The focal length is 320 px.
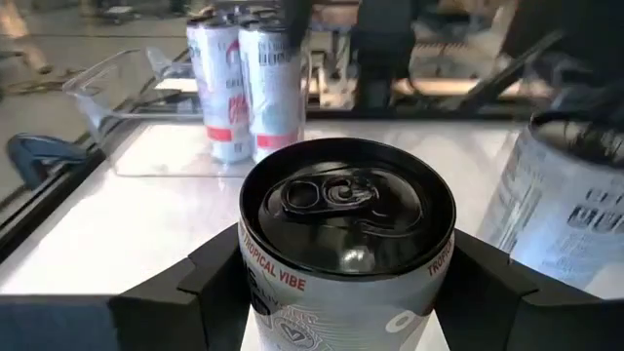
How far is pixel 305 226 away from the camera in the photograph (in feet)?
0.260

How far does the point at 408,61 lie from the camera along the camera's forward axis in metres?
0.441

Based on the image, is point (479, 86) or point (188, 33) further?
point (479, 86)

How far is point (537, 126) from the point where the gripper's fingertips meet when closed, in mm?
116

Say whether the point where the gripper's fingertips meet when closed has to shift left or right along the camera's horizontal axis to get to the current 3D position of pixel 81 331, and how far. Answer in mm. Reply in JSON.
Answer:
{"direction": "left", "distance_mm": 37}

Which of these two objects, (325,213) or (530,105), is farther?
(530,105)

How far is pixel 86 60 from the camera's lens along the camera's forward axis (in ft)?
10.431

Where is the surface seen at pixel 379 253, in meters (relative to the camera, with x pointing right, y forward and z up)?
(0.015, 0.072, -0.017)

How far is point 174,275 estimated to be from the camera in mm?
65

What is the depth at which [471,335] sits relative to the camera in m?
0.076

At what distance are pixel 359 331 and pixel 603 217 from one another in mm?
131

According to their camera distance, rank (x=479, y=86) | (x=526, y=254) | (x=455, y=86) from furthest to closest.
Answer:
(x=455, y=86)
(x=479, y=86)
(x=526, y=254)

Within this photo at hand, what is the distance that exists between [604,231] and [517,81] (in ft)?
1.361

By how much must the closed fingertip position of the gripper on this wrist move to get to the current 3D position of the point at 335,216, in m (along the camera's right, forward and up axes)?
(-0.005, -0.028, 0.009)

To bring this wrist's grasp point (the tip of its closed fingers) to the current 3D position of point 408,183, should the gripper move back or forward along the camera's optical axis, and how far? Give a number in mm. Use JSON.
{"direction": "back", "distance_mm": 22}

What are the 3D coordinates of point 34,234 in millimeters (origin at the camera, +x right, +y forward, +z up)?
(-270, 302, -54)

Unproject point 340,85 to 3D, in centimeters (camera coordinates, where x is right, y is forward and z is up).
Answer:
(4.4, 52.7, 15.6)

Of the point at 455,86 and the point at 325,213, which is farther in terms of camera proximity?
the point at 455,86

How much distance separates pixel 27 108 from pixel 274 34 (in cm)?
320.1

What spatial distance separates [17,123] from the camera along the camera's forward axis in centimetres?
231.8

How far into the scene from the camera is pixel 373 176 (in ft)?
0.299

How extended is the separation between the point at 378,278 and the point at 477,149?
0.421 m

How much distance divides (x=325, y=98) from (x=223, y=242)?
0.459 meters

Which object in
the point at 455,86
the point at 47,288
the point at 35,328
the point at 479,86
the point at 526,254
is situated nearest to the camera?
the point at 35,328

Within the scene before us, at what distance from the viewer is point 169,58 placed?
46.5 centimetres

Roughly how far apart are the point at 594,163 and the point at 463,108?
0.394 m

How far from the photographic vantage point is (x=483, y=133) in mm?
464
